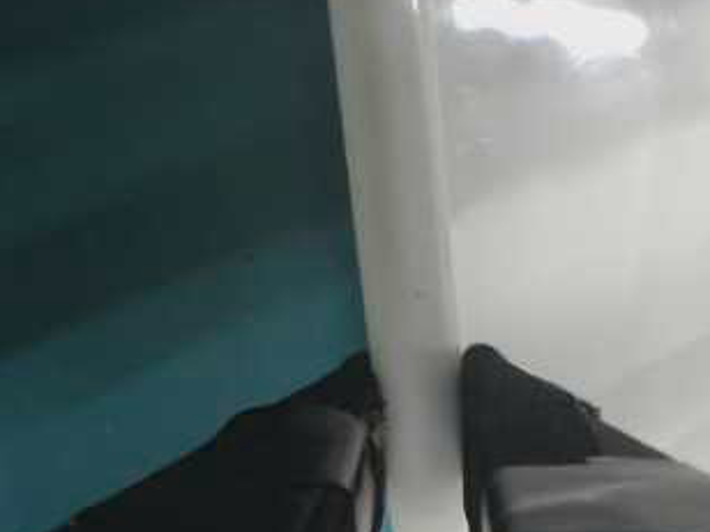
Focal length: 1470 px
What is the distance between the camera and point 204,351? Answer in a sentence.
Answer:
From where the picture was taken, point 204,351 is about 0.176 m away.
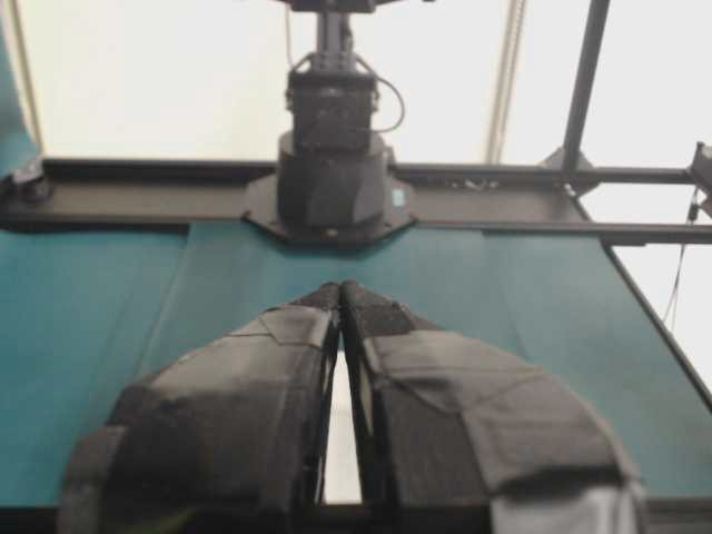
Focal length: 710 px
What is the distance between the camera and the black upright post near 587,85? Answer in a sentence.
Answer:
From where the picture was taken, the black upright post near 587,85 is about 0.933 m away.
